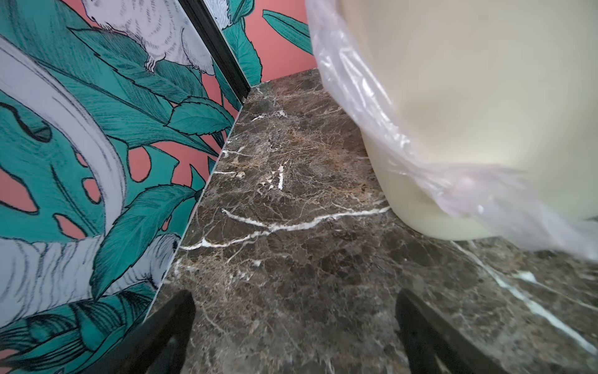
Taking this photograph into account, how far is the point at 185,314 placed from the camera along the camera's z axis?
8.8 centimetres

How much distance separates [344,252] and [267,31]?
41.9 centimetres

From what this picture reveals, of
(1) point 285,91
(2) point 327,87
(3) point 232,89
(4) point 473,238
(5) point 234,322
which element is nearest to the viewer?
(2) point 327,87

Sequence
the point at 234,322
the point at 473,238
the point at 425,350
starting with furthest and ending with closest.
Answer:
the point at 234,322, the point at 473,238, the point at 425,350

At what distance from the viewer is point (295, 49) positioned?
17.18 inches

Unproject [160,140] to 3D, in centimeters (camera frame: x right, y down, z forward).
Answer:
(-21.2, -6.0, 33.6)

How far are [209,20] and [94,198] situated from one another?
0.36m

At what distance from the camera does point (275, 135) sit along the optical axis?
35.0 cm

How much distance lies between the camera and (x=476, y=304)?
15.1 cm

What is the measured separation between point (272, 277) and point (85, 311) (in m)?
0.23

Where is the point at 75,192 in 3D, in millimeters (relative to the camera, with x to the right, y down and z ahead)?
(-249, 12, 239)

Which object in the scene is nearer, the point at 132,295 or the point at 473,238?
the point at 473,238

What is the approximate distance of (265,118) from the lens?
38.6 centimetres

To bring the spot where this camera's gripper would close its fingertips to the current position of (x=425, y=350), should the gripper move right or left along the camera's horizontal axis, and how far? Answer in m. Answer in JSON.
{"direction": "right", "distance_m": 0.051}

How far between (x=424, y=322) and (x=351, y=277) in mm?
120

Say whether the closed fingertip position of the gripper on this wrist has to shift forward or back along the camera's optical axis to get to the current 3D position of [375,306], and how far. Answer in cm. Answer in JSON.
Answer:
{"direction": "forward", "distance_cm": 7.8}

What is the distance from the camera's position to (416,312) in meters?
0.08

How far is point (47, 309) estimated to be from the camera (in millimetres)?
216

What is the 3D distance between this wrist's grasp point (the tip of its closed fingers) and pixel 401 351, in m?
0.12

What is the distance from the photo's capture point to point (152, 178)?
0.32 meters

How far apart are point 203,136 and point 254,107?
0.12 metres

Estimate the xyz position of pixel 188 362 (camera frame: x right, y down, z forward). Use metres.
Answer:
(-0.100, 0.163, 0.201)

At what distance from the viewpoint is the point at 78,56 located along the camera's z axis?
0.25 metres

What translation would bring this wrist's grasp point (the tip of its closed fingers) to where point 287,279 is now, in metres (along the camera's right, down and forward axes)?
(-0.004, 0.041, 0.116)

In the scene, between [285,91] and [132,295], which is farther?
[285,91]

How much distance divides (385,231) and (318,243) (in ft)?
0.22

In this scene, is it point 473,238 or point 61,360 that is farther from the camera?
point 61,360
